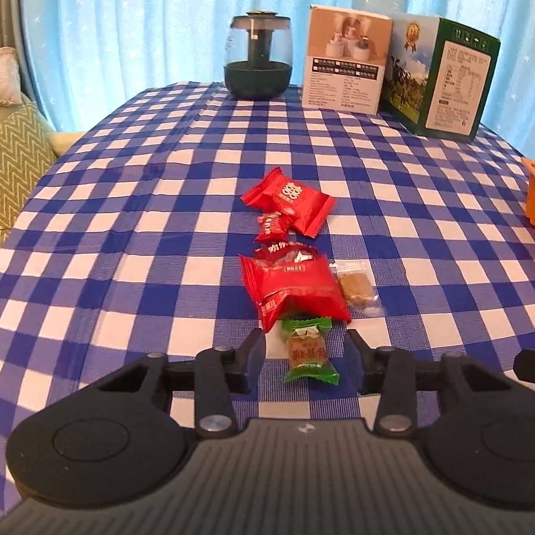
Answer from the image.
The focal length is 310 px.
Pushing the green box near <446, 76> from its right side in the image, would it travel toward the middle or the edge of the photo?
the middle
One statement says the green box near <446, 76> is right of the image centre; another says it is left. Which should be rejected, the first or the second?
the second
